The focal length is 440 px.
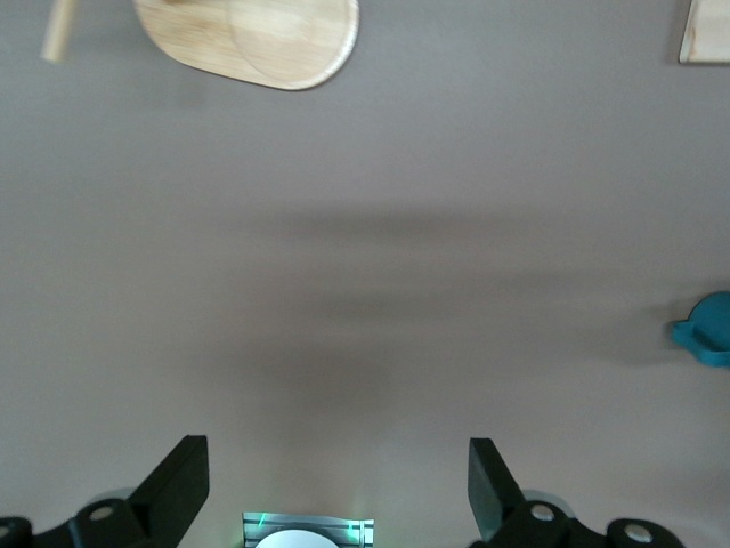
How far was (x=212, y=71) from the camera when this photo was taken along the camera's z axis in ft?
1.479

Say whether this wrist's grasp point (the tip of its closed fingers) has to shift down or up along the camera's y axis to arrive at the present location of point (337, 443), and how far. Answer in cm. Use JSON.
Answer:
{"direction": "down", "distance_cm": 16.4}

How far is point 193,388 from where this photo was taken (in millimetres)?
587

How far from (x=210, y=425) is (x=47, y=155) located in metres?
0.386

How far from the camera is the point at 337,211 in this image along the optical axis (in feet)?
1.640

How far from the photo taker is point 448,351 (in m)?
0.551

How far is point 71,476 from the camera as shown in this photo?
0.648 meters

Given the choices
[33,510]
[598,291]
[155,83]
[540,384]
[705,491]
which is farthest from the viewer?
[33,510]

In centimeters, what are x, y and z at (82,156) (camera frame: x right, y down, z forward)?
(-32.1, -13.7, 49.2)

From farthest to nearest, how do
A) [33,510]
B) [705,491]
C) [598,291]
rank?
1. [33,510]
2. [705,491]
3. [598,291]

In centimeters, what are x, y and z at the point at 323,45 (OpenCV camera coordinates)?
(-4.5, -23.1, 43.5)

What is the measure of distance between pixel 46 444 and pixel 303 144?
0.571 metres

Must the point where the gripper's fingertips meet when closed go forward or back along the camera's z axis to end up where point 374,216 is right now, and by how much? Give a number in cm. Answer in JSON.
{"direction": "forward", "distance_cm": 33.6}

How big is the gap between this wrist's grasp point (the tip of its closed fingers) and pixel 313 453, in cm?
48.9

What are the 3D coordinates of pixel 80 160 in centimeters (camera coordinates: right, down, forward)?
(-32.5, -13.3, 49.4)

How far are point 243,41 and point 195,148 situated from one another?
0.123 metres

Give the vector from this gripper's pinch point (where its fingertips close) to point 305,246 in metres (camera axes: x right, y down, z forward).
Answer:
(-0.063, -0.100, 0.351)

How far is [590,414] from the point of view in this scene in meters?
0.573

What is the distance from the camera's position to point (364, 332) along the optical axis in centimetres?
54.8

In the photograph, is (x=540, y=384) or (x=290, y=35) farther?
(x=540, y=384)

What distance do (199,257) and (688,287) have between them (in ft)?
1.890

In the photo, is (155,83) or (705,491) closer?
(155,83)

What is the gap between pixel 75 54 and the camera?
458 mm

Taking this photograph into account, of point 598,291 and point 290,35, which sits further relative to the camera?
point 598,291

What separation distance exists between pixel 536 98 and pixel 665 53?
0.418 ft

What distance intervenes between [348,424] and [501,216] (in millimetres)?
333

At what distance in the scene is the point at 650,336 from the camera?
1.749ft
